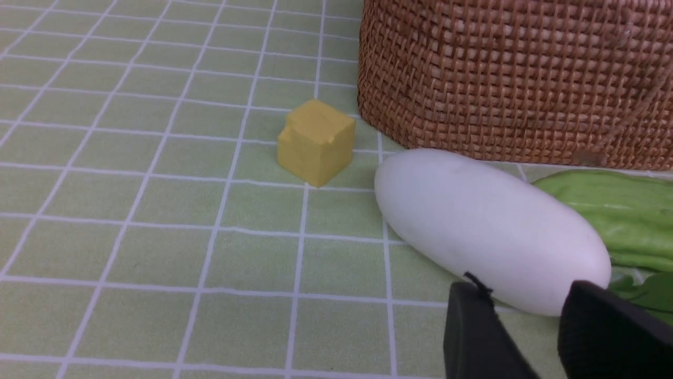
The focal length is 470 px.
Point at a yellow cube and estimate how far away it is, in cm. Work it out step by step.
Pixel: (316, 138)
Edges: (298, 176), (334, 108)
Span in pixels = √((334 - 298)² + (176 - 108)²) = 77 px
Real span ≈ 4.7 cm
Depth = focal length · real span / span in pixels = 470 · 4.7 / 77 = 28.7 cm
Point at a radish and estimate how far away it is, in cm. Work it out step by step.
Pixel: (477, 220)
Edges: (467, 271), (519, 179)
Span in pixels = √((519 - 467)² + (271 - 179)²) = 106 px
Real span ≈ 5.1 cm
Depth = focal length · real span / span in pixels = 470 · 5.1 / 106 = 22.6 cm
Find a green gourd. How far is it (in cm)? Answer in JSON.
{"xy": [622, 201], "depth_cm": 23.6}
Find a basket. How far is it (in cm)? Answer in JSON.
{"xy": [512, 80], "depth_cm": 27.6}
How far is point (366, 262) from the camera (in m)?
0.25
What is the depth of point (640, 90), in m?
0.28
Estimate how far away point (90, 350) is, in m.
0.21
